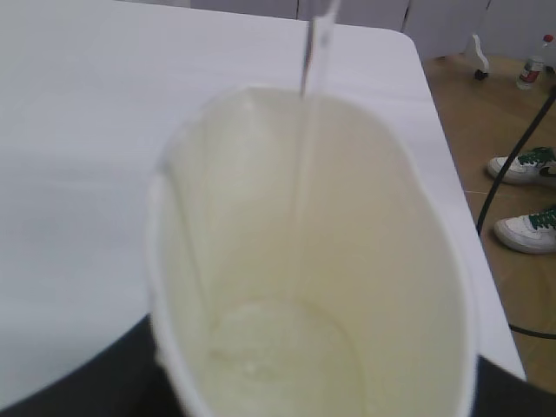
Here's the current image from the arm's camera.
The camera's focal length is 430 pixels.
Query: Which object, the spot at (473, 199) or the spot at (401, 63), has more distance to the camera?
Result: the spot at (473, 199)
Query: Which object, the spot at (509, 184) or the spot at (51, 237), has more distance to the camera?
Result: the spot at (509, 184)
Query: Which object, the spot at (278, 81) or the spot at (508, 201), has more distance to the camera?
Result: the spot at (508, 201)
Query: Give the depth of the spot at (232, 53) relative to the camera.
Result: 40.1 cm
